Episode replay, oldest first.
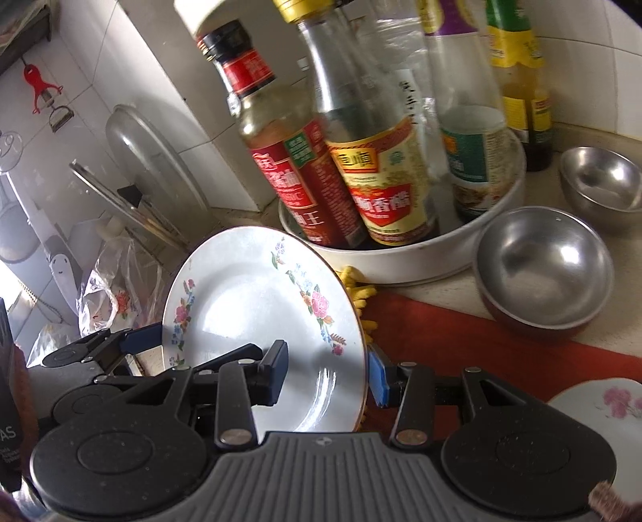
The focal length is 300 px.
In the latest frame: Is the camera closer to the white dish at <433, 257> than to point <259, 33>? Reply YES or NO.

YES.

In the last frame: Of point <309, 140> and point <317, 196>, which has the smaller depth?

Point <309, 140>.

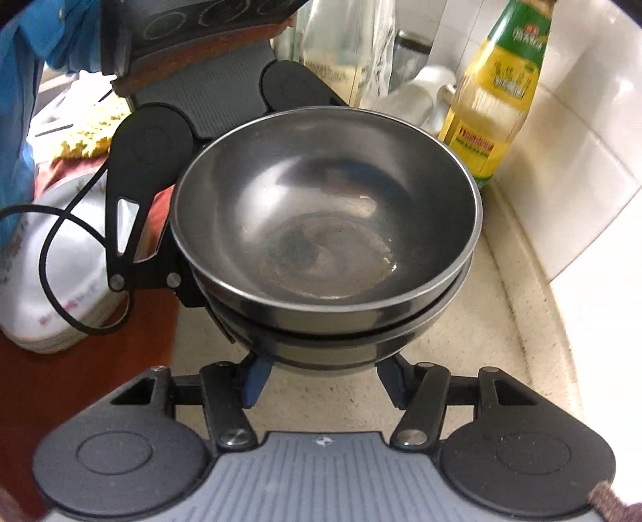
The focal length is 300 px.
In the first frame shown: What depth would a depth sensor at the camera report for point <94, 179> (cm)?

28.6 centimetres.

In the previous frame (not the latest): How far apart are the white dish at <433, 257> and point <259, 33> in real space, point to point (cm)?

38.1 centimetres.

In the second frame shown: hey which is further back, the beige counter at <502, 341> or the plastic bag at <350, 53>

The beige counter.

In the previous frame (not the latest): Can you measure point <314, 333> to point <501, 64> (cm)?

33.2 centimetres.

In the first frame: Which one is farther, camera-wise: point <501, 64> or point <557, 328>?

Point <501, 64>.

